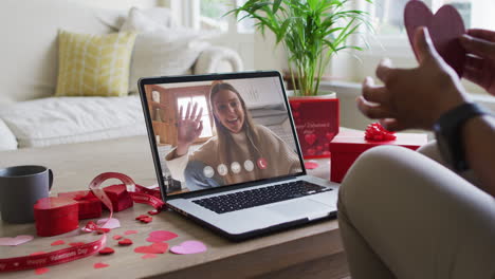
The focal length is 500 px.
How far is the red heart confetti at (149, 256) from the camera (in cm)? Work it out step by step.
Edge pixels: (141, 256), (156, 255)
Real size ≈ 2.1 cm
Size in the image = √((156 - 141)² + (256 - 255)²) = 15 px
Distance from the camera = focal length · real size / size in the image = 500 · 2.1 / 15 = 70.0 cm
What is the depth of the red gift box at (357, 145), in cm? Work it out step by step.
Edge pixels: (329, 177), (427, 134)
Real size ≈ 22.3 cm
Size in the image = √((427 - 329)² + (177 - 134)²) = 107 px
Distance from the camera = focal length · real size / size in the image = 500 · 22.3 / 107 = 104.2 cm
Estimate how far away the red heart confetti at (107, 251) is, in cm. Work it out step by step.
Edge pixels: (98, 252), (114, 250)
Real size ≈ 2.3 cm
Size in the image = √((114 - 98)² + (252 - 250)²) = 16 px
Distance from the camera = focal length · real size / size in the image = 500 · 2.3 / 16 = 71.9 cm
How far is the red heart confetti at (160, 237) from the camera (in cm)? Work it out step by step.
Edge pixels: (147, 237), (177, 235)
Real size ≈ 4.6 cm
Size in the image = √((177 - 147)² + (237 - 235)²) = 30 px
Distance from the camera = focal length · real size / size in the image = 500 · 4.6 / 30 = 76.7 cm
